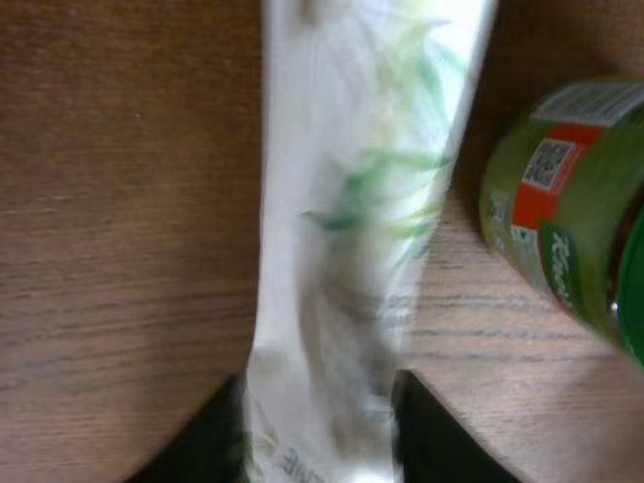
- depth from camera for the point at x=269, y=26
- about 0.117 m
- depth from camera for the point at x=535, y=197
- about 0.103 m
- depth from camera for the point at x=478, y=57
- about 0.125 m
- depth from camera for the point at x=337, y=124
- about 0.114 m
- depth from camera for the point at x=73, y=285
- about 0.135 m
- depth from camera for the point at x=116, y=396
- about 0.148 m
